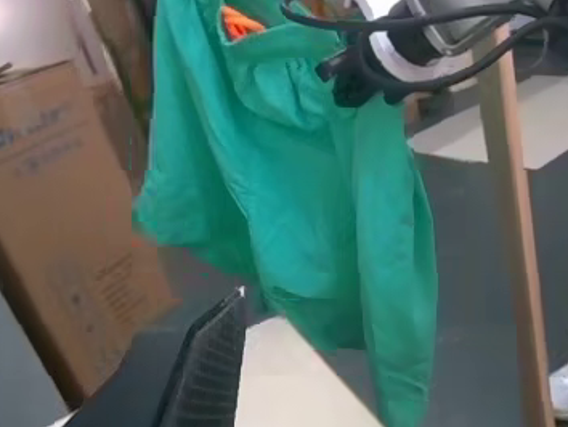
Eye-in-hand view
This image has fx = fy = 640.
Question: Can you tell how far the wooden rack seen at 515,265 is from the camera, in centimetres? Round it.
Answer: ~73 centimetres.

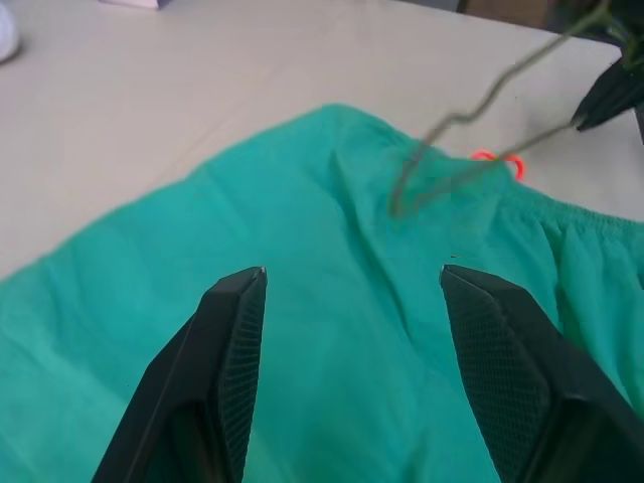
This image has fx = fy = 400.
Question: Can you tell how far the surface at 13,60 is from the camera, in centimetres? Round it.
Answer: ~40 centimetres.

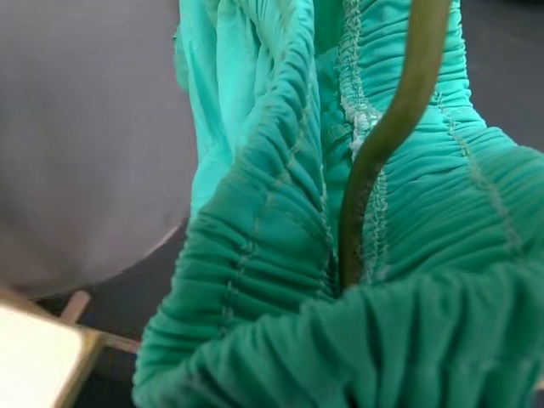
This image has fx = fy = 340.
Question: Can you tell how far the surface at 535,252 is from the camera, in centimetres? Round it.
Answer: ~7 centimetres.

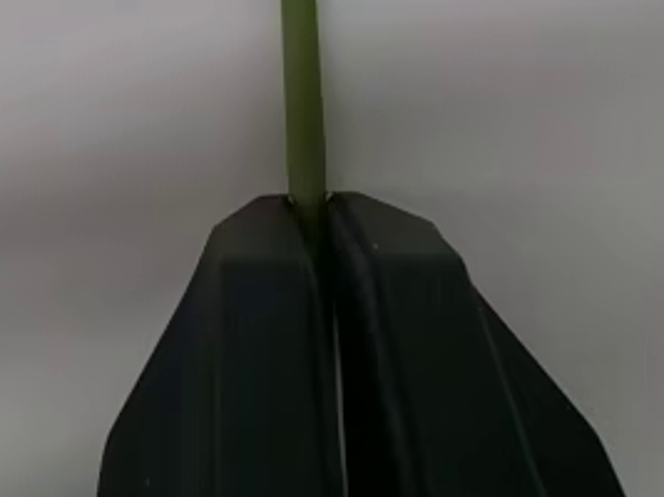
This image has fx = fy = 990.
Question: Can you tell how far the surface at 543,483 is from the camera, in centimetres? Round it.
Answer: ~7 centimetres.

